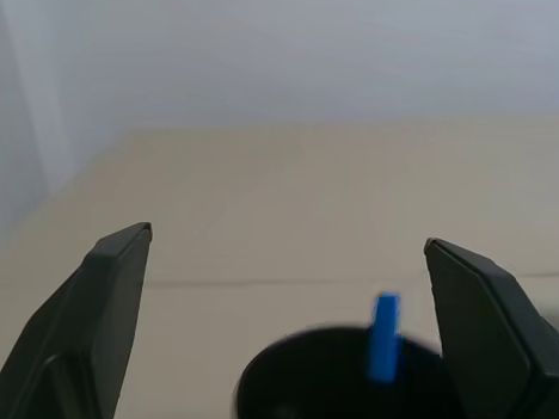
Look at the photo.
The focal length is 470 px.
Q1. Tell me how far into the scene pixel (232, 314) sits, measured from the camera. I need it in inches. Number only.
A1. 15.7

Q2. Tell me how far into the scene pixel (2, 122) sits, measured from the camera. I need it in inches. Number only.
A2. 33.9

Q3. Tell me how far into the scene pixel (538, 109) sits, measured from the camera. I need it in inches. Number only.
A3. 36.9

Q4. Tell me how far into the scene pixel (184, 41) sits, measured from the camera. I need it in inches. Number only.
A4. 35.7

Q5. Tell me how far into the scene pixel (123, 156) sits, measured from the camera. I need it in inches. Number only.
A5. 32.8

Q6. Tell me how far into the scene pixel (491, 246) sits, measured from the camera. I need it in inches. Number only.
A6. 19.1

